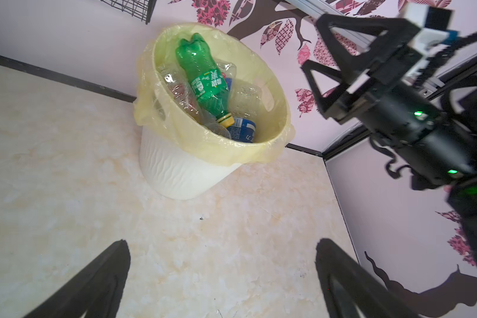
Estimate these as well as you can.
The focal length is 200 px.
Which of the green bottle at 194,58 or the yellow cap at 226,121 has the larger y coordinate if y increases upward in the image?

the green bottle

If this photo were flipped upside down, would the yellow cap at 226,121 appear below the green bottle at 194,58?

no

